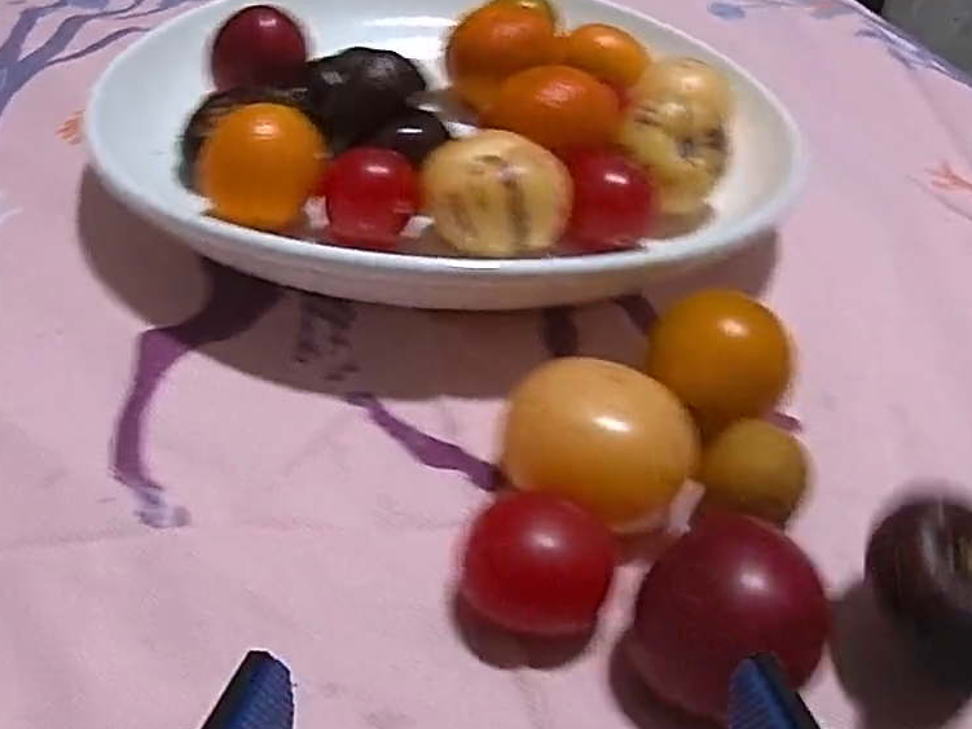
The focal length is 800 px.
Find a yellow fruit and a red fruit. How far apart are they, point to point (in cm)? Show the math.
Yellow fruit: at (753, 470), depth ≈ 16.6 cm
Red fruit: at (731, 593), depth ≈ 13.3 cm
Offset in the image plane ≈ 2.6 cm
Depth offset = 16.6 - 13.3 = 3.3 cm
Distance = √(offset in the image plane² + depth offset²) = √(2.6² + 3.3²) = 4.2 cm
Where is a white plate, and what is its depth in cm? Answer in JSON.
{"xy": [149, 89], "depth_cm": 25.3}
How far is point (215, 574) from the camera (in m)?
0.158
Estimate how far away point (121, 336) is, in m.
0.200
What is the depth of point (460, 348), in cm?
21.0
